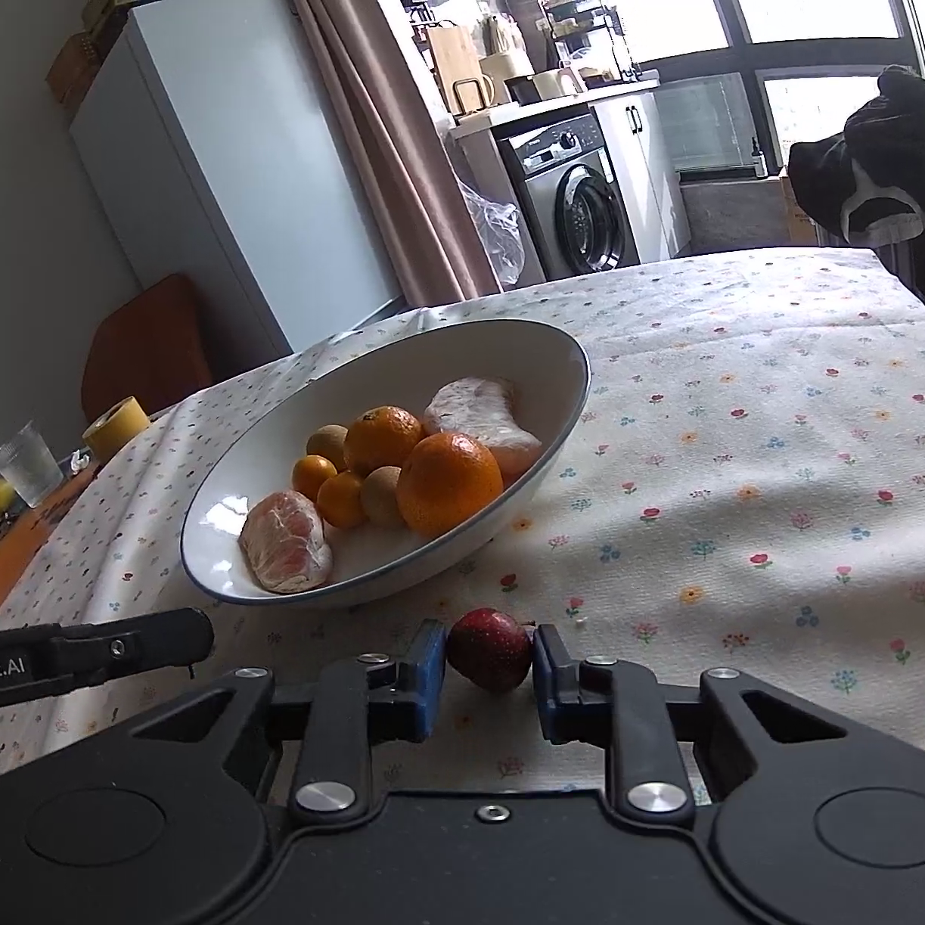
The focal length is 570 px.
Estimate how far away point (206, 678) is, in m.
0.213
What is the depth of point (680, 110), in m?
2.109
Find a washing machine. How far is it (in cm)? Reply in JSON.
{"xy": [558, 165], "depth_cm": 154.1}
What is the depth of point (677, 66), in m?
1.933
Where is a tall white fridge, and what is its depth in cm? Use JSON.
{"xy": [213, 151], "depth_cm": 79.9}
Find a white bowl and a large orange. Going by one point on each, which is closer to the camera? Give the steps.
White bowl: pixel (545, 367), depth ≈ 26.1 cm
Large orange: pixel (448, 479), depth ≈ 19.9 cm
Comparison: 19.9 < 26.1
Closer to the camera: large orange
